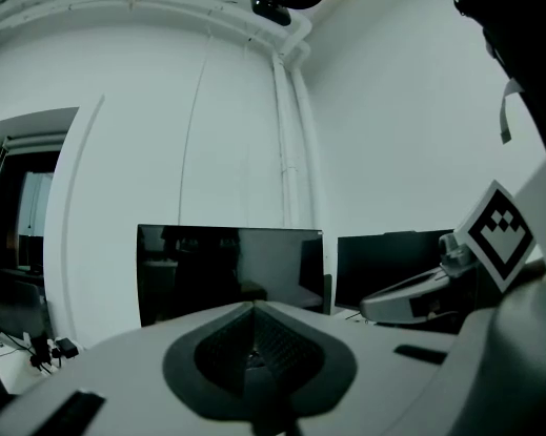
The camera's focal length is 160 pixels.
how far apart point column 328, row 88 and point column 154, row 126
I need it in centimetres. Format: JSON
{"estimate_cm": 141.4}
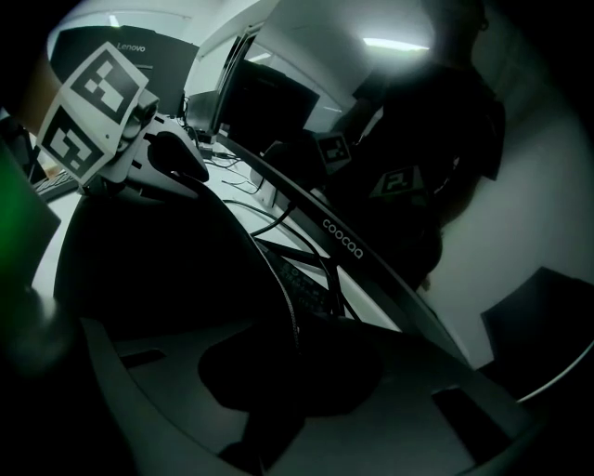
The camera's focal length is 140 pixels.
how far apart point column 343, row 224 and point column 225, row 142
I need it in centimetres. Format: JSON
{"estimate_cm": 25.2}
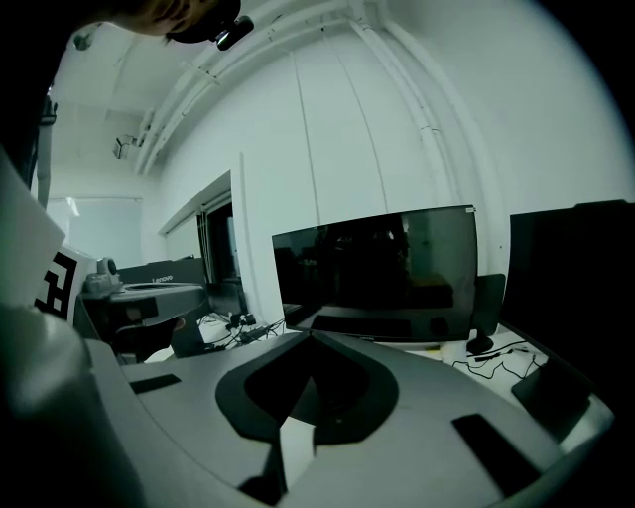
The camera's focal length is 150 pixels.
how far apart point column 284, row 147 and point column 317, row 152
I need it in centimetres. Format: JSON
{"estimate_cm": 21.7}
